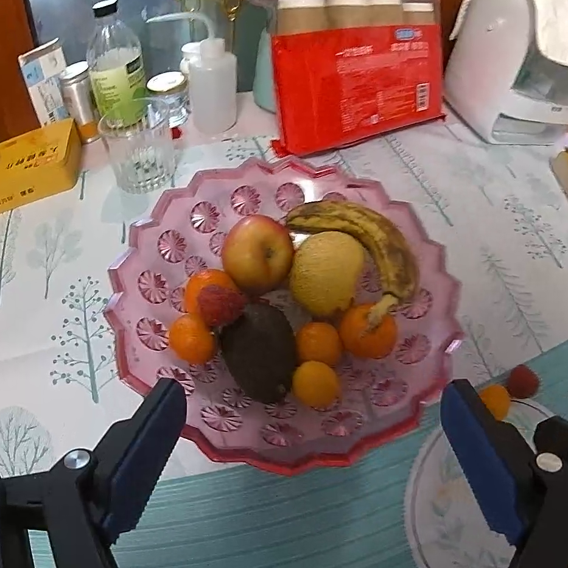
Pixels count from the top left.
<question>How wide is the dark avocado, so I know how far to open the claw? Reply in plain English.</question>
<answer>Roughly 5.3 centimeters.</answer>
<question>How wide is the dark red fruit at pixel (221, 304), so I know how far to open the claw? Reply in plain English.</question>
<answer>Roughly 3.2 centimeters.</answer>
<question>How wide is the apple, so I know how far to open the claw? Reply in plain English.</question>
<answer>Roughly 6.2 centimeters.</answer>
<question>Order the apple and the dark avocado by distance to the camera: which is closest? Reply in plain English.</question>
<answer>Should be the dark avocado.</answer>
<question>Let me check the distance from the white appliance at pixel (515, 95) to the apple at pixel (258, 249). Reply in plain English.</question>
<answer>It comes to 44.7 centimeters.</answer>
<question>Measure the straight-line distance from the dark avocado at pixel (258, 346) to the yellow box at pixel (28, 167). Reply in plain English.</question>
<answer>I'd say 37.1 centimeters.</answer>
